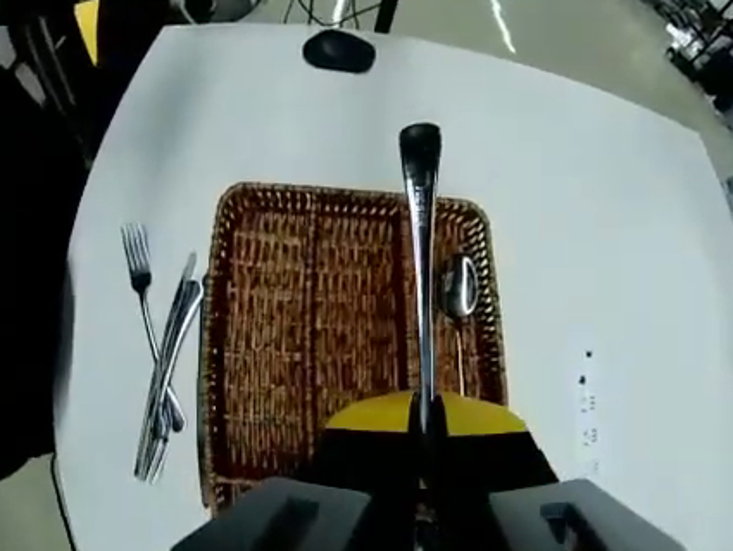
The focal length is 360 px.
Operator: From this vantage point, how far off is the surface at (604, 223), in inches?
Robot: Around 16.8 inches.
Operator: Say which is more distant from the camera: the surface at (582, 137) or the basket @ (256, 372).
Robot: The surface at (582, 137).
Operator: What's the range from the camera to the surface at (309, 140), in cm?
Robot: Around 39.5 centimetres.
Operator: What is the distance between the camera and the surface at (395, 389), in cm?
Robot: Around 32.5 centimetres.
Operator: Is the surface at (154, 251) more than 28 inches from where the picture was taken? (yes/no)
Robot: No.
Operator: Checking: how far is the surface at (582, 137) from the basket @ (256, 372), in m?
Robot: Around 0.557 metres.
